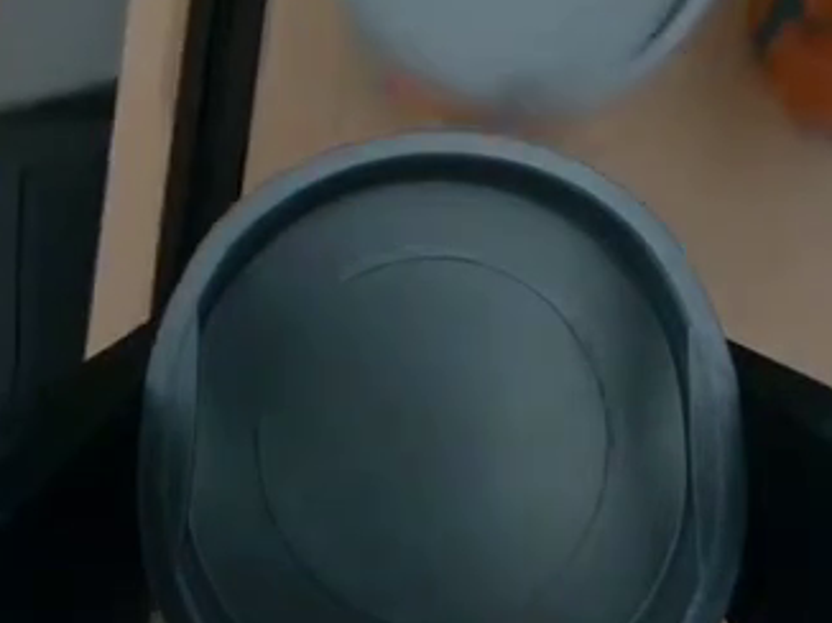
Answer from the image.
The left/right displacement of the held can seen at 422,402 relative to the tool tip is 0.4 cm to the left.
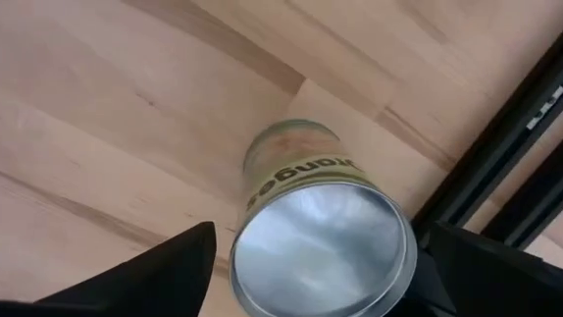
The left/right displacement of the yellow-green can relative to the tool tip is 0.2 cm to the left.
